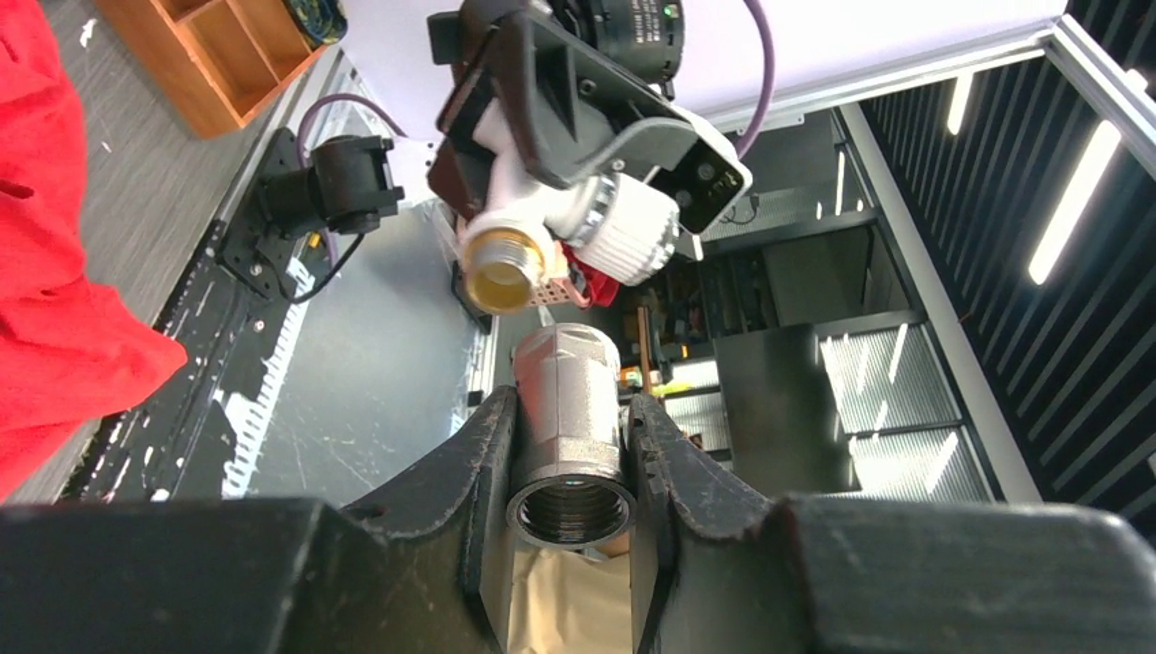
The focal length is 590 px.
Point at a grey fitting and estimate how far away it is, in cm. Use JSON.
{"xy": [571, 503], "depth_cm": 12.3}
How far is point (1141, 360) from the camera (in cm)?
245.0
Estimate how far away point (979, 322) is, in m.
3.777
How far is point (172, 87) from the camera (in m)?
0.506
